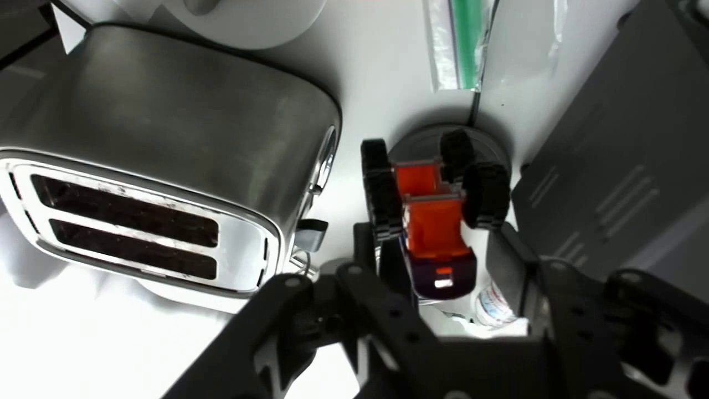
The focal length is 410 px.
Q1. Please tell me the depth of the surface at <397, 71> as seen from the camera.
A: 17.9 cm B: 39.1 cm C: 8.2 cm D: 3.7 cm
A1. B: 39.1 cm

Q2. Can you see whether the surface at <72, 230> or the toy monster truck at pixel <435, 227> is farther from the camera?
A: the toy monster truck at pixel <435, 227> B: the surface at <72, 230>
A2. B: the surface at <72, 230>

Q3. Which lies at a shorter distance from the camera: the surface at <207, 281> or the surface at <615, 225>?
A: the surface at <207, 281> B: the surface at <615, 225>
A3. B: the surface at <615, 225>

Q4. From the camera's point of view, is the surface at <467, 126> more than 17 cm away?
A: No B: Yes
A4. B: Yes

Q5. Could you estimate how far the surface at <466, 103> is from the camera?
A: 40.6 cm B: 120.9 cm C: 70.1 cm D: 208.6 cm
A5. A: 40.6 cm

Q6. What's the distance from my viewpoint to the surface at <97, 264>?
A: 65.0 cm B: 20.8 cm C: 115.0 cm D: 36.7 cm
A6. D: 36.7 cm

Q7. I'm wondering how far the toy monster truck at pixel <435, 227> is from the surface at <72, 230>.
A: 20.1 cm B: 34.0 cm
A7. B: 34.0 cm

